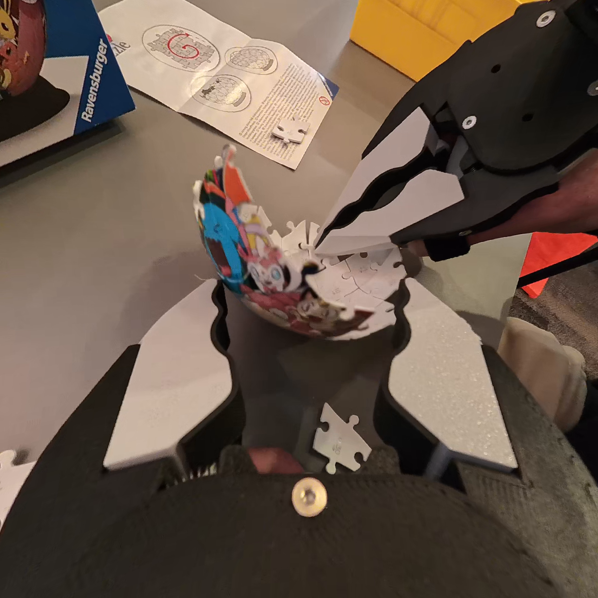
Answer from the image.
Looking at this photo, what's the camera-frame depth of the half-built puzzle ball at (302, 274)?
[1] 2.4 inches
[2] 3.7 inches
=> [2]
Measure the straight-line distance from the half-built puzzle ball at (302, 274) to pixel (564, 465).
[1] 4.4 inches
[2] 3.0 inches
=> [2]
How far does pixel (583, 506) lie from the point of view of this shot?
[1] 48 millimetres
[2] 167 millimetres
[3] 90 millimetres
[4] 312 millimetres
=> [1]
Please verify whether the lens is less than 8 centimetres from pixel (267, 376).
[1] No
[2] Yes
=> [1]
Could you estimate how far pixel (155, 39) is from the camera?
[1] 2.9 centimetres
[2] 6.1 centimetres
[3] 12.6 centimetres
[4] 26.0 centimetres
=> [4]
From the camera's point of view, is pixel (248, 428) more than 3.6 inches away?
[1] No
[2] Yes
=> [2]
